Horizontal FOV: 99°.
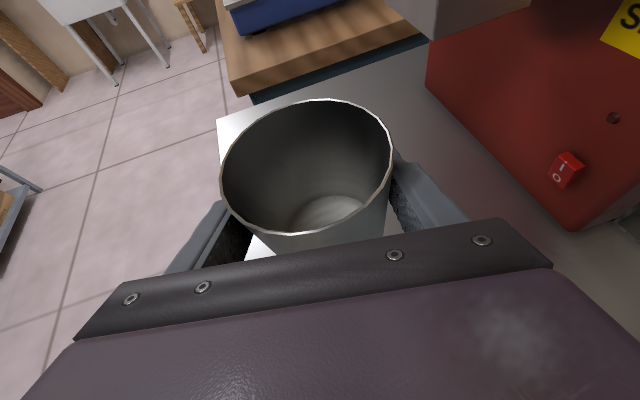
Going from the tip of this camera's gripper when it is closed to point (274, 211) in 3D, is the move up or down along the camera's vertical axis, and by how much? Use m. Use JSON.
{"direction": "down", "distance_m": 0.024}

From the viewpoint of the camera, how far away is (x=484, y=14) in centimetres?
16.2

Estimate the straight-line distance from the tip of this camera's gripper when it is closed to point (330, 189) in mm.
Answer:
29

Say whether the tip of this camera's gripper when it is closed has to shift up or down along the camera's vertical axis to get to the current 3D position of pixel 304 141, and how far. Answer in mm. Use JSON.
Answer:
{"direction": "up", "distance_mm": 21}

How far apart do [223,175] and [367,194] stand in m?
0.099

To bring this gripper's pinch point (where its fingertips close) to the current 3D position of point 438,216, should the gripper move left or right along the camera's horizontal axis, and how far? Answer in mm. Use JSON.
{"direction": "right", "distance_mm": 42}

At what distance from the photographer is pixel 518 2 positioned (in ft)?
0.534

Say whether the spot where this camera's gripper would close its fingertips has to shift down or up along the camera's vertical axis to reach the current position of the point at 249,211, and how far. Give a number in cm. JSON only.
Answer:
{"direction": "down", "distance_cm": 2.2}

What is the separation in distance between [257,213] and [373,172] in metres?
0.074

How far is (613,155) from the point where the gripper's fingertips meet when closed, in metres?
0.199

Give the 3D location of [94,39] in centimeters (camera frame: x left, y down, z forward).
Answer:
(212.4, -151.2, 260.0)

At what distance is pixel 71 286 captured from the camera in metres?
1.384

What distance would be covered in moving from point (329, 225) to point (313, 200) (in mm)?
113

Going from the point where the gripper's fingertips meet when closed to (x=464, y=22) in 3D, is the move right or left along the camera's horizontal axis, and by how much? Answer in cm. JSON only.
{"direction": "right", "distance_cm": 8.7}

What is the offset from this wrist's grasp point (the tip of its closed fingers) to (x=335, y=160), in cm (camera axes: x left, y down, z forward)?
(-1.2, -1.0, 0.0)

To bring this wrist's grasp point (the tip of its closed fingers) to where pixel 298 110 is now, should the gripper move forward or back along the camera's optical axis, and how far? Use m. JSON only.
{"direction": "back", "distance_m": 0.028}

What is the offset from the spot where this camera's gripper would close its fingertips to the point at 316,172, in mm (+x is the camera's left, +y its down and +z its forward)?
(1, -3, 11)

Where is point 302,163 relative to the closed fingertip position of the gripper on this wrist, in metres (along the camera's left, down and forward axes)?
(0.010, -0.009, 0.002)

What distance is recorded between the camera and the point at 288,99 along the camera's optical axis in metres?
0.445

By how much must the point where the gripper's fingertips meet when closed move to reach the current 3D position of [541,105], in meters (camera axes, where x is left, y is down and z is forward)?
(-0.181, -0.061, 0.039)
